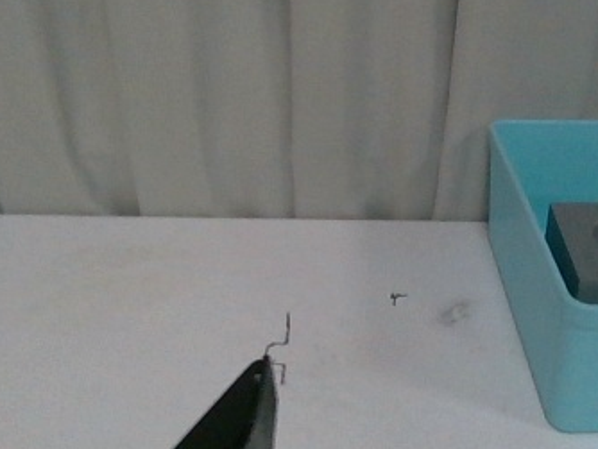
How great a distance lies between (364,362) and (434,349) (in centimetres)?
4.9

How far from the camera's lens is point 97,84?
570 mm

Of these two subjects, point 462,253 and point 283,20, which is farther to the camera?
point 462,253

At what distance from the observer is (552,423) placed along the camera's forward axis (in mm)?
416

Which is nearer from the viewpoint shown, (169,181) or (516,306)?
(516,306)

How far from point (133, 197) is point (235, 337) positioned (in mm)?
193

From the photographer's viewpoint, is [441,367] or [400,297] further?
[400,297]

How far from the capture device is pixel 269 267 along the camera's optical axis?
571 millimetres

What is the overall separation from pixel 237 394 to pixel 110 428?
37.9cm

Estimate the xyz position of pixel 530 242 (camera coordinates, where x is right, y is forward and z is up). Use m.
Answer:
(0.142, 0.427, -0.011)

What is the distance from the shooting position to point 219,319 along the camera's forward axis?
520mm

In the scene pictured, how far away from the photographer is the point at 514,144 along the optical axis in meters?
0.548

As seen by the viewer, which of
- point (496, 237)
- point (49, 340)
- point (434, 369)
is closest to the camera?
point (434, 369)

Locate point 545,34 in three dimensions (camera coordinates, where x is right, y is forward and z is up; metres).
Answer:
(0.178, 0.500, 0.137)

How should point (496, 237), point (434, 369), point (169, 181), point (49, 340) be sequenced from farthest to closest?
point (169, 181), point (496, 237), point (49, 340), point (434, 369)

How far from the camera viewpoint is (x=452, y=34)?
517 millimetres

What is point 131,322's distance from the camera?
52.3cm

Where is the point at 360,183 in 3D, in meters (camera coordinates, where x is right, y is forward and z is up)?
(0.053, 0.602, 0.035)

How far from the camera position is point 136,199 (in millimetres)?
635

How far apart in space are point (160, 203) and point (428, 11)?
0.922 ft

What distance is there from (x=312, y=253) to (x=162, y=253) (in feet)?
0.402

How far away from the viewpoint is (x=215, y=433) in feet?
0.276

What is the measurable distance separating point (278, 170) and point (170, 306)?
14.7 centimetres
